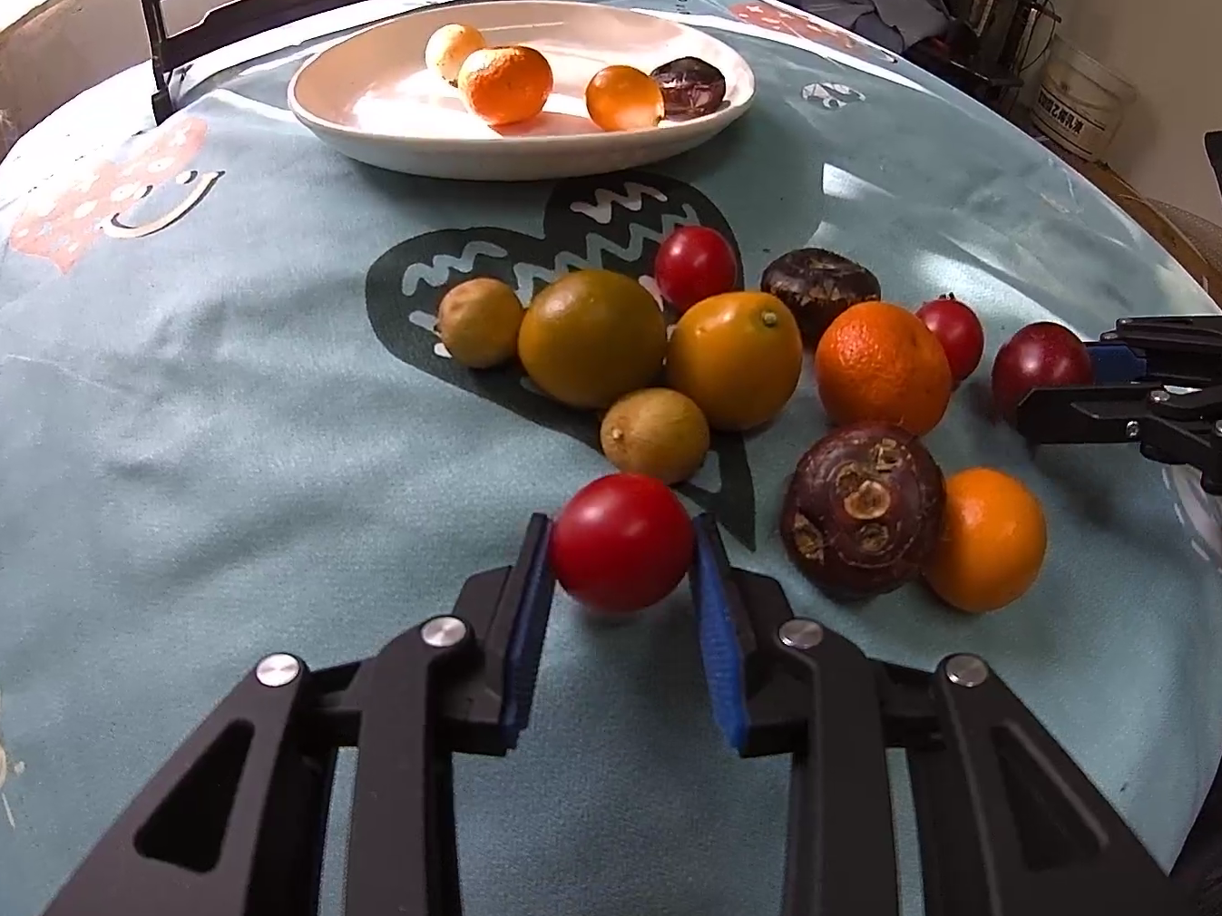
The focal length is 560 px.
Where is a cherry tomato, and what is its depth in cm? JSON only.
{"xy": [620, 541], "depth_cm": 10.4}
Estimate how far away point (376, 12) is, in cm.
41.4
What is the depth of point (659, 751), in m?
0.10
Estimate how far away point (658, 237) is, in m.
0.21
